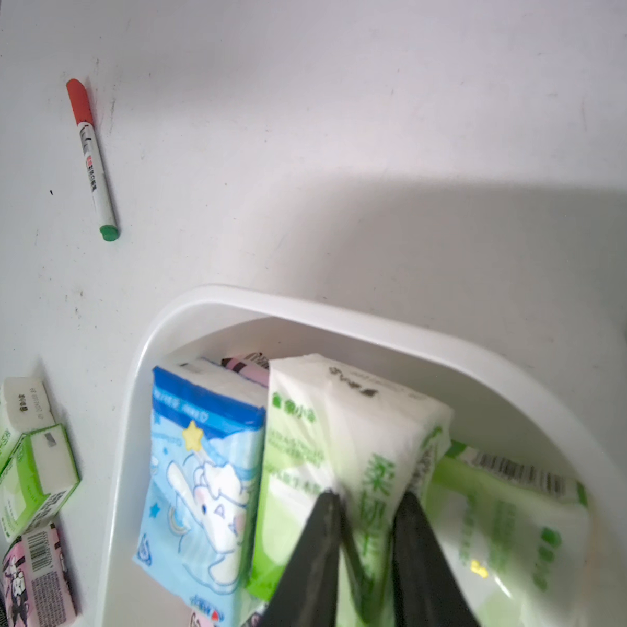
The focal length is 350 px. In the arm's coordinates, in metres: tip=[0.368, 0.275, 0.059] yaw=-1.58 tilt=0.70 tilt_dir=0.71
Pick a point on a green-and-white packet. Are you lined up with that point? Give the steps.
Green-and-white packet: pixel (344, 424)
Where the gripper would land if lowered vertically: (423, 453)
Error right in the picture ~ 0.001 m
Error up in the picture ~ 0.024 m
Picture right, in the arm's axes = (cos(yaw), sin(yaw)) = (cos(-1.58), sin(-1.58)) = (-0.009, -1.000)
Picture up, in the arm's axes = (-sin(yaw), cos(yaw)) = (1.000, -0.009)
Move = error right * picture right + error up * picture up = 0.001 * (-0.009, -1.000) + 0.024 * (1.000, -0.009) = (0.024, -0.001) m
Target = tip + move = (0.368, 0.275) + (0.024, -0.001) = (0.392, 0.274) m
Distance to move = sqrt(0.024**2 + (-0.001)**2) = 0.024 m
Lined up (within 0.02 m)? 0.024 >= 0.02, so no
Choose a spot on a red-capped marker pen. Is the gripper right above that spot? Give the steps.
Red-capped marker pen: pixel (92, 157)
Where the gripper would land if lowered vertically: (423, 453)
Error right in the picture ~ -0.251 m
Error up in the picture ~ 0.165 m
Picture right, in the arm's axes = (cos(yaw), sin(yaw)) = (cos(-1.58), sin(-1.58)) = (-0.009, -1.000)
Picture up, in the arm's axes = (-sin(yaw), cos(yaw)) = (1.000, -0.009)
Move = error right * picture right + error up * picture up = -0.251 * (-0.009, -1.000) + 0.165 * (1.000, -0.009) = (0.167, 0.250) m
Target = tip + move = (0.368, 0.275) + (0.167, 0.250) = (0.535, 0.525) m
Distance to move = sqrt(0.167**2 + 0.250**2) = 0.301 m
Lined up (within 0.02 m)? 0.301 >= 0.02, so no
